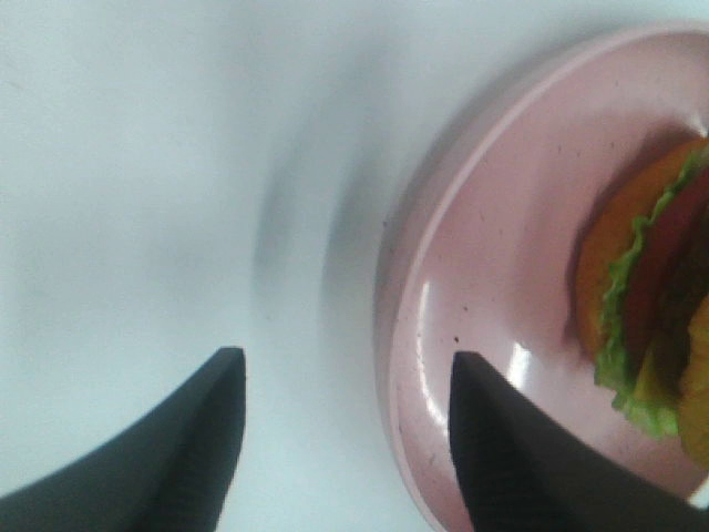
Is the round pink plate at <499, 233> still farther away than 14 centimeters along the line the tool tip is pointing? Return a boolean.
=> false
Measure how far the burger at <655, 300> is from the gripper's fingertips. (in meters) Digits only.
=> 0.109
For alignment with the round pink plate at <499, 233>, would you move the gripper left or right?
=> right
